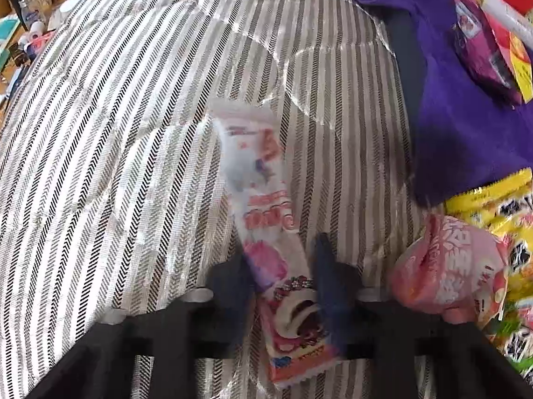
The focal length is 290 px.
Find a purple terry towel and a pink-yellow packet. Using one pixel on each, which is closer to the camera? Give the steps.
Purple terry towel: at (473, 140), depth ≈ 13.2 cm
Pink-yellow packet: at (299, 348), depth ≈ 9.7 cm
Depths: 9.7 < 13.2
Closer: pink-yellow packet
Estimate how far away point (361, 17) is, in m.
0.21
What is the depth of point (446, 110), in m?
0.14
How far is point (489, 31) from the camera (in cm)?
16.3
